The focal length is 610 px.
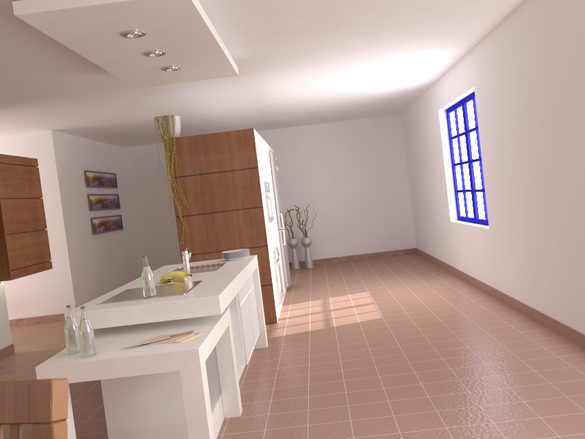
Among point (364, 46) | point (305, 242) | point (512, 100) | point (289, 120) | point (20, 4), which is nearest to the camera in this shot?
point (20, 4)

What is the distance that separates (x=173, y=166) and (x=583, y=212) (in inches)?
152

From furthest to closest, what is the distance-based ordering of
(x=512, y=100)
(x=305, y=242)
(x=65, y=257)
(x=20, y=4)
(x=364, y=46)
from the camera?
(x=305, y=242), (x=65, y=257), (x=364, y=46), (x=512, y=100), (x=20, y=4)

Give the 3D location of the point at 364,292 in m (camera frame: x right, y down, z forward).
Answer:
(0.89, 0.89, 7.44)

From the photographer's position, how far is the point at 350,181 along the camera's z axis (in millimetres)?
10828

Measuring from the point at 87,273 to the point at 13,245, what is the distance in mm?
2770

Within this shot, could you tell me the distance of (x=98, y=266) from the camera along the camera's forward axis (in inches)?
355

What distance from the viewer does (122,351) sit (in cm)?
283

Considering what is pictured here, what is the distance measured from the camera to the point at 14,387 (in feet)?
2.71

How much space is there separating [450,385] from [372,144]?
747 centimetres

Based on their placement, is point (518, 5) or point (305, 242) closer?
point (518, 5)

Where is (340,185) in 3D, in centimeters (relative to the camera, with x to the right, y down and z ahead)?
(86, -61, 1084)

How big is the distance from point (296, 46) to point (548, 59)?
196 centimetres

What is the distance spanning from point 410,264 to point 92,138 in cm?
524

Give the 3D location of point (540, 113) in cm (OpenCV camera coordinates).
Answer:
(182, -78, 443)

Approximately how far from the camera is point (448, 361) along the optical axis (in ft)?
13.8

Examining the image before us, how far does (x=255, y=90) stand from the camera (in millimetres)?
6797

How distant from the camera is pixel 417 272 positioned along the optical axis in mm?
8484

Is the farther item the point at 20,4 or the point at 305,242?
the point at 305,242

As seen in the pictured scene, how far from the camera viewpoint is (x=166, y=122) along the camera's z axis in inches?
240

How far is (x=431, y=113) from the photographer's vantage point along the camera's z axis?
819 cm

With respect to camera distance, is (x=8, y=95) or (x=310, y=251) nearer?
(x=8, y=95)

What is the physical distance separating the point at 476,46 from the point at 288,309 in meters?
3.42
